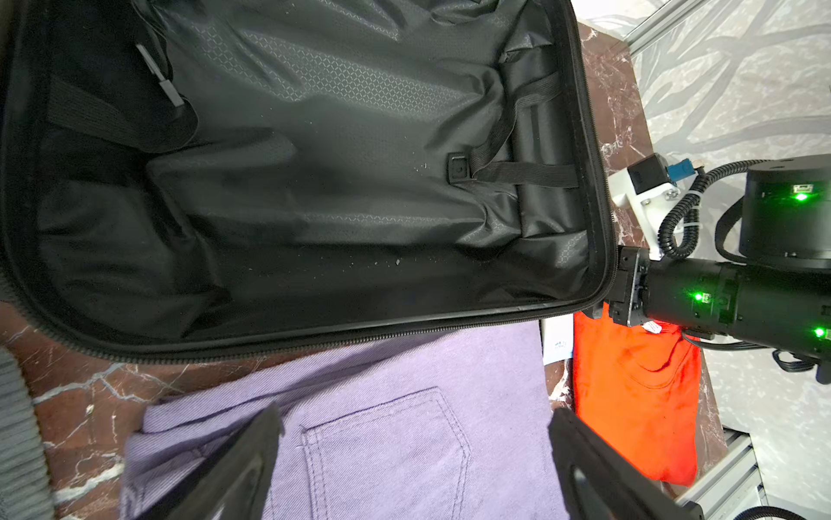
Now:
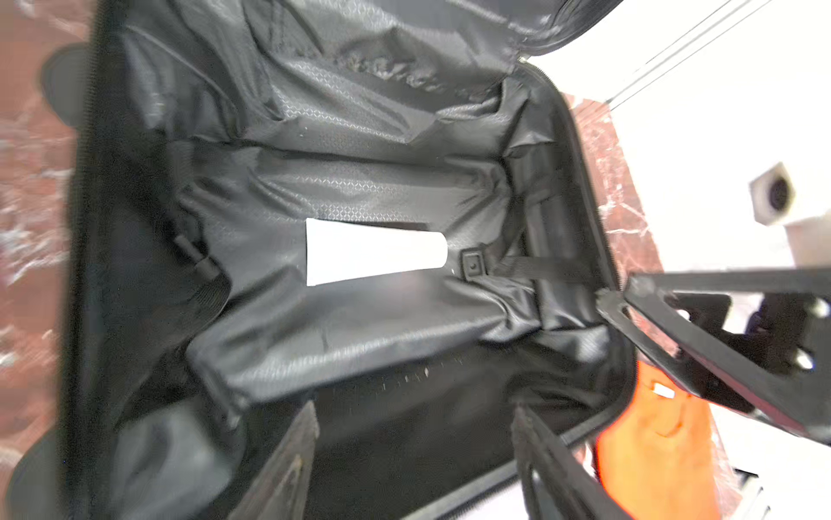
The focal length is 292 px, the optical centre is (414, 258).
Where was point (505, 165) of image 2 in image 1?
[500, 72]
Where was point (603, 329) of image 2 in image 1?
[583, 234]
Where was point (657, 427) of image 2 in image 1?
[641, 361]
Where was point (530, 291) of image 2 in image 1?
[513, 197]
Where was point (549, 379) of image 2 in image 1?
[524, 283]
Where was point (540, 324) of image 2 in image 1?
[521, 232]
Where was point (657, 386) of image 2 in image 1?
[646, 323]
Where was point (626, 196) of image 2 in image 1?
[637, 140]
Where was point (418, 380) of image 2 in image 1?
[388, 266]
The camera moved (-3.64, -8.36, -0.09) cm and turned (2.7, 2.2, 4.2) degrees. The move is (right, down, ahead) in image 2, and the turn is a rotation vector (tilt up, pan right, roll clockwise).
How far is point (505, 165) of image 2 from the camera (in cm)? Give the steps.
Same point in image 1: (500, 72)
Lens distortion: small, but non-square pixels can throw off triangulation
Depth ≈ 33.5 cm
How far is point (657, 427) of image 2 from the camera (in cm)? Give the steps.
Same point in image 1: (641, 361)
Lens distortion: small, but non-square pixels can throw off triangulation
Depth ≈ 39.9 cm
